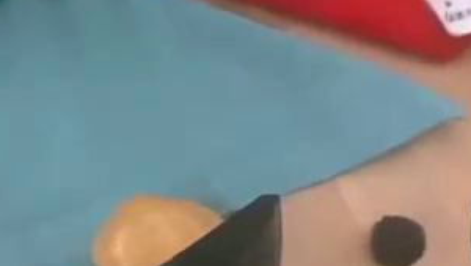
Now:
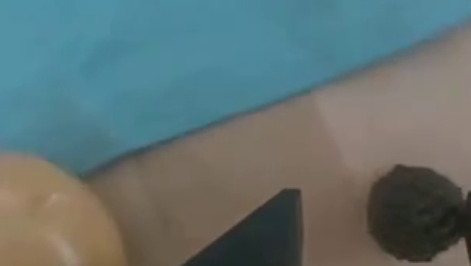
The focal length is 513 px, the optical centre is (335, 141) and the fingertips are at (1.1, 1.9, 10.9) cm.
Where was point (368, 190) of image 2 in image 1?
[369, 230]
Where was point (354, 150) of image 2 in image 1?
[359, 208]
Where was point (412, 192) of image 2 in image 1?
[395, 230]
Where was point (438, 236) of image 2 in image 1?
[411, 255]
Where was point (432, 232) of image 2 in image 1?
[407, 252]
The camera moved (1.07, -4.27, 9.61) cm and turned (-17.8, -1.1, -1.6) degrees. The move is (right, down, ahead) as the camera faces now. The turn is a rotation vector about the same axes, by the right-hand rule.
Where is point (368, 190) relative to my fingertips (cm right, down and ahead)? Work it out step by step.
Same point in image 1: (369, 230)
Lens distortion: small
With the camera's turn undone = (369, 230) rotated by (17.8, 1.1, 1.6) degrees = (379, 70)
Disparity in y = 70 - 190 = -120 px
Pixels from centre = 70 - 141 = -71 px
Depth = (focal length * move down - pixels from centre * move ahead) / disparity = (513 * (-4.27) - (-71) * 9.61) / (-120) = (-2190.51 - (-682.31)) / (-120) = -1508.2 / (-120) = 12.6 cm
Right of the camera = (x - centre x) * depth / focal length = (368 - 335) * 12.6 / 513 = 0.8 cm
Down from the camera = (y - centre y) * depth / focal length = (190 - 141) * 12.6 / 513 = 1.2 cm
From the fingertips = (right, down, depth) - fingertips = (0.8, 1.2, 12.6) - (1.1, 1.9, 10.9) = (-0.3, -0.7, 1.7) cm
If I closed now, would that point be between the fingertips? no
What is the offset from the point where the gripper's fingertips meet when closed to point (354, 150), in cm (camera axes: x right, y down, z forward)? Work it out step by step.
Same point in image 1: (359, 208)
Lens distortion: small
With the camera's turn undone = (359, 208) rotated by (17.8, 1.1, 1.6) degrees = (370, 48)
Disparity in y = 48 - 150 = -102 px
Pixels from centre = 48 - 141 = -93 px
Depth = (focal length * move down - pixels from centre * move ahead) / disparity = (513 * (-4.27) - (-93) * 9.61) / (-102) = (-2190.51 - (-893.73)) / (-102) = -1296.78 / (-102) = 12.7 cm
Right of the camera = (x - centre x) * depth / focal length = (354 - 335) * 12.7 / 513 = 0.5 cm
Down from the camera = (y - centre y) * depth / focal length = (150 - 141) * 12.7 / 513 = 0.2 cm
From the fingertips = (right, down, depth) - fingertips = (0.5, 0.2, 12.7) - (1.1, 1.9, 10.9) = (-0.6, -1.7, 1.8) cm
If I closed now, would that point be between the fingertips? no
